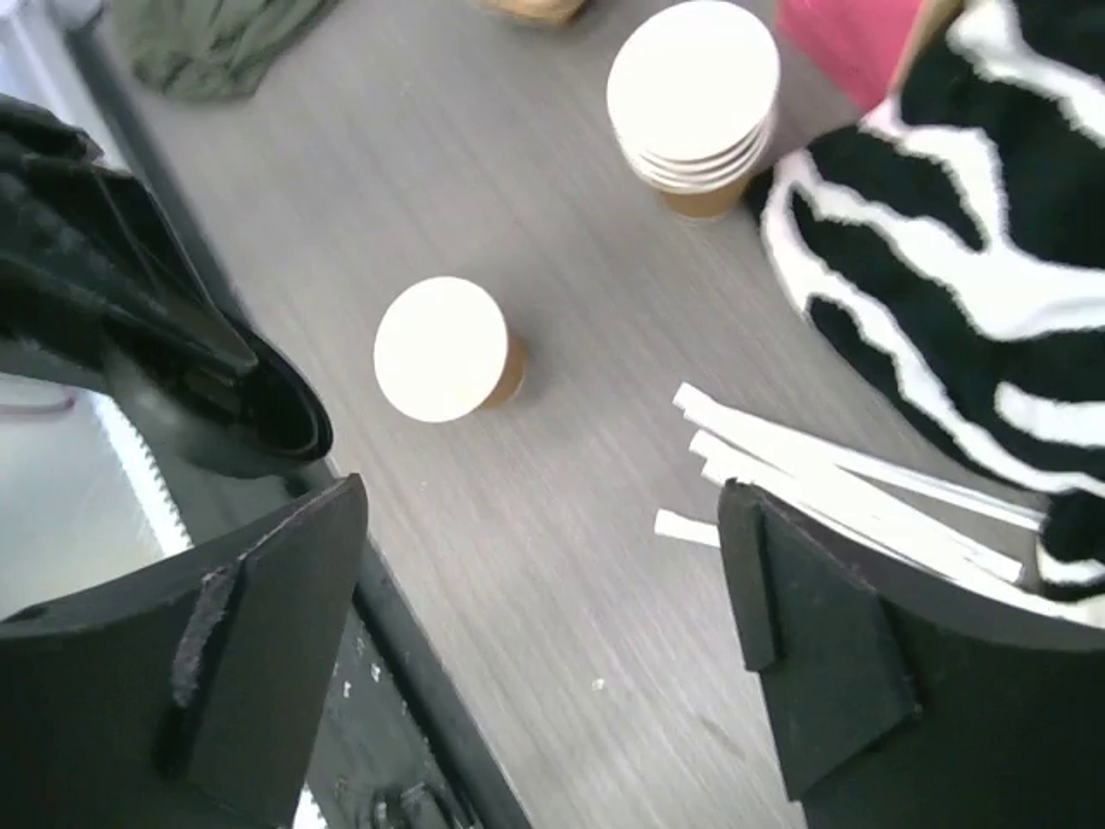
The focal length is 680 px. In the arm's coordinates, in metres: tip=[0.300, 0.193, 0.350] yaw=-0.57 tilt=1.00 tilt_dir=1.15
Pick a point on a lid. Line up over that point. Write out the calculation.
Lid: at (439, 354)
Spot straight below the gripper: (656, 492)
Error right in the image ≈ -0.129 m
Error up in the image ≈ 0.085 m
Image right, in the arm's axes = (cos(yaw), sin(yaw)) = (cos(-0.57), sin(-0.57)) = (0.842, -0.540)
Image up, in the arm's axes = (-sin(yaw), cos(yaw)) = (0.540, 0.842)
Move = error right × image right + error up × image up = -0.129 × (0.842, -0.540) + 0.085 × (0.540, 0.842) = (-0.063, 0.141) m
New position = tip + move = (0.300, 0.193) + (-0.063, 0.141) = (0.237, 0.334) m
Length of the move = √((-0.063)² + 0.141²) = 0.154 m
Lined up before the move (within 0.02 m)? 0.154 ≥ 0.02, so no
